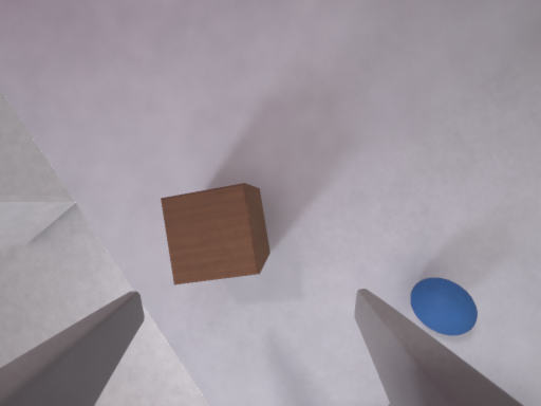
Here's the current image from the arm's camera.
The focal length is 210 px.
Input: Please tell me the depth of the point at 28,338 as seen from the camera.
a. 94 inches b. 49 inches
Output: b
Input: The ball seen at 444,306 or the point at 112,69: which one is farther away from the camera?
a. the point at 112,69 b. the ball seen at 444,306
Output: a
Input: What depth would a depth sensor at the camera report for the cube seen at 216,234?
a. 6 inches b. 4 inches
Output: a
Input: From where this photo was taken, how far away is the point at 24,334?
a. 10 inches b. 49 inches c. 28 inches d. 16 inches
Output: b
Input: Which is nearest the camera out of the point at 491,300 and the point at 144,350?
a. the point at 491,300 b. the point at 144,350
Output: a
